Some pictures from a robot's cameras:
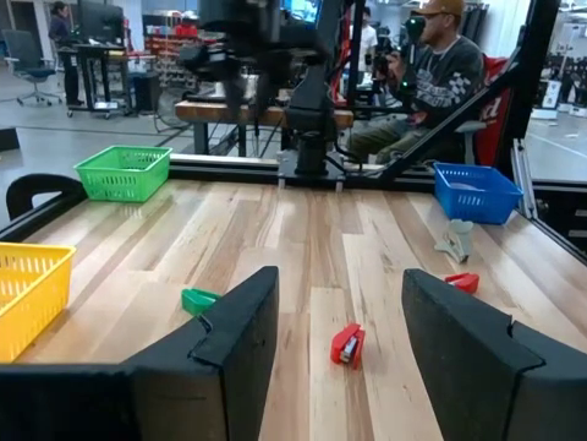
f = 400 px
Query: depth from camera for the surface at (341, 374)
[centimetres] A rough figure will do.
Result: 32
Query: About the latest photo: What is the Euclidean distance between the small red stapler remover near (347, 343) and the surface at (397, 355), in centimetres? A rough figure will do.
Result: 5
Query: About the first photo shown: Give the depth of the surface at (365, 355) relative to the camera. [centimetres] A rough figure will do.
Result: 34
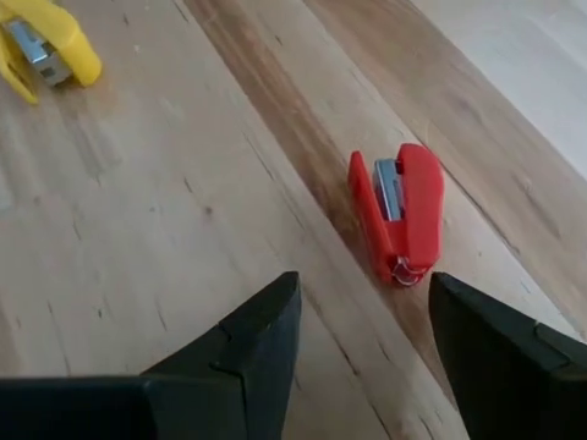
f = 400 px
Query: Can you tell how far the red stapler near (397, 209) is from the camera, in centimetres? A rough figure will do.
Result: 11
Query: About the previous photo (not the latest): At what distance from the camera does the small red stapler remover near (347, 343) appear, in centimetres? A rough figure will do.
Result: 33
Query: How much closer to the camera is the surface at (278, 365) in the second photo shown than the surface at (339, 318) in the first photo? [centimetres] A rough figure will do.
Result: 30
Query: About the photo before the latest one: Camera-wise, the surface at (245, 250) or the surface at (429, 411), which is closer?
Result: surface at (429, 411)
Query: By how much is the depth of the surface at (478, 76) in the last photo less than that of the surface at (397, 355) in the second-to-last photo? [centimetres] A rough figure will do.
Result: 20
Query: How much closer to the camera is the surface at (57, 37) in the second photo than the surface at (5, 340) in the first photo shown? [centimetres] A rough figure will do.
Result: 16
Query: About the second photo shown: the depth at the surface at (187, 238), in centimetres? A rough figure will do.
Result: 13
